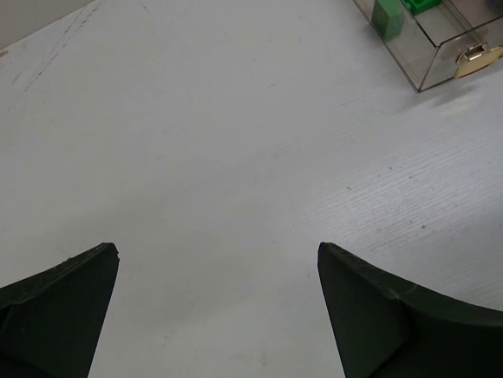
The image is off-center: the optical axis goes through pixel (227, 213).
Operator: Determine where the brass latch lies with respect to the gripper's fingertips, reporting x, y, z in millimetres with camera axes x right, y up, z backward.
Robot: (226, 152, -146)
